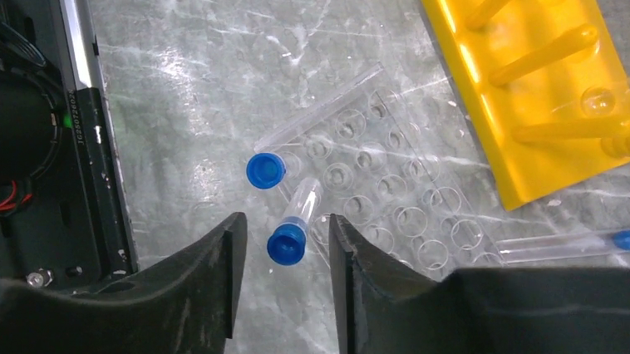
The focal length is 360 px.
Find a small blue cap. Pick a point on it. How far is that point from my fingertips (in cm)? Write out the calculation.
Where the fingertips would meet: pixel (287, 223), depth ≈ 14.9 cm
Small blue cap: pixel (267, 166), depth ≈ 12.6 cm
Ahead = object depth − fingertip depth = 12.6 − 14.9 = -2.3 cm
Right of the fingertips ≈ -0.6 cm
Down from the fingertips ≈ -2.3 cm
Total distance = √(ahead² + right² + down²) = √((-2.3)² + (-0.6)² + (-2.3)²) = 3.3 cm
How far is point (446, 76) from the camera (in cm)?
20.4
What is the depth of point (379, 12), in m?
0.206
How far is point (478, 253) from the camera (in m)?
0.206
